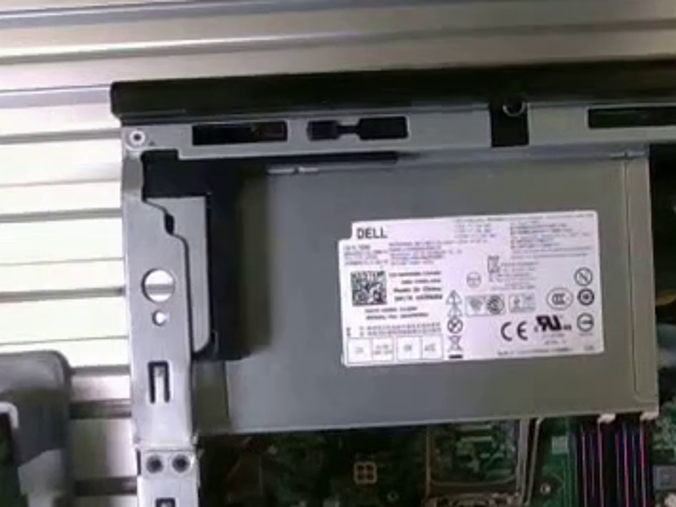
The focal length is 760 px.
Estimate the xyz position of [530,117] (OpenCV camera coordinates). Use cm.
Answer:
(5.4, -3.8, 22.2)

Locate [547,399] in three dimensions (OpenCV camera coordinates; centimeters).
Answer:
(6.2, 4.4, 22.6)

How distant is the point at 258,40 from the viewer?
38.1cm

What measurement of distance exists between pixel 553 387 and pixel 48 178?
0.266 m

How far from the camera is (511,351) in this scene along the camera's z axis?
22.6 cm

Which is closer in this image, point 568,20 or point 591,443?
point 591,443

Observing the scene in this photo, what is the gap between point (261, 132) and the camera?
215 mm

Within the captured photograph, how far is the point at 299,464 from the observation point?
359 mm

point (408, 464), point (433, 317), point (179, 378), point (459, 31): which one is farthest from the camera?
point (459, 31)

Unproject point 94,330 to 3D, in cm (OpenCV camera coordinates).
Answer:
(-12.2, 3.9, 36.9)

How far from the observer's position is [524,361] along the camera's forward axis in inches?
8.91

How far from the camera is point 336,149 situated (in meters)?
0.216

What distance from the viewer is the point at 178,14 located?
1.245ft

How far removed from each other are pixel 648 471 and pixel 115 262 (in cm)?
28.2

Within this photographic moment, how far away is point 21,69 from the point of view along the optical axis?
0.374 metres

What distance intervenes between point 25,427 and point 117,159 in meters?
0.138

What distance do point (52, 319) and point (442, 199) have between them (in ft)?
0.751

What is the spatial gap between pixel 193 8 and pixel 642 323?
0.263 m

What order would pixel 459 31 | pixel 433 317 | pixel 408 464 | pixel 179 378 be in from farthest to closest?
pixel 459 31 > pixel 408 464 > pixel 433 317 > pixel 179 378

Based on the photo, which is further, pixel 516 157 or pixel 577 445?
pixel 577 445

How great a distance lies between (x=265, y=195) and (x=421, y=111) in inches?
1.99

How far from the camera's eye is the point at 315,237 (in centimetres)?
22.4

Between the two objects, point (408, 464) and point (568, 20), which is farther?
point (568, 20)
